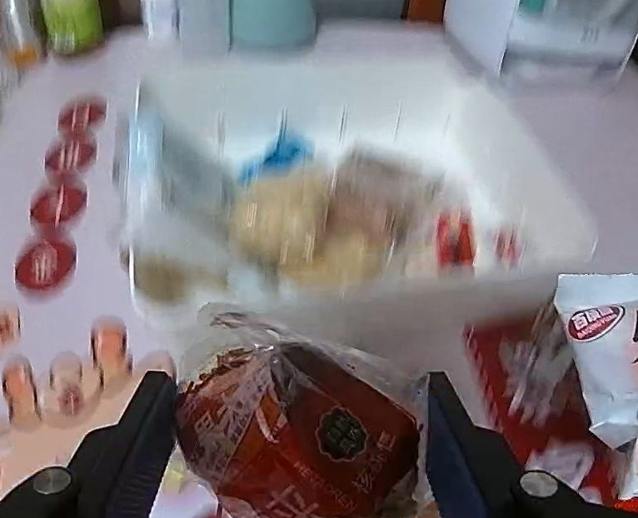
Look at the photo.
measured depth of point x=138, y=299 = 26.8 cm
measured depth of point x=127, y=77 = 54.7 cm
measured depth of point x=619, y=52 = 56.7 cm
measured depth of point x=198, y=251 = 29.8 cm
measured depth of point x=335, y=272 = 35.9 cm
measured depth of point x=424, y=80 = 47.1 cm
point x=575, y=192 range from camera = 49.2 cm
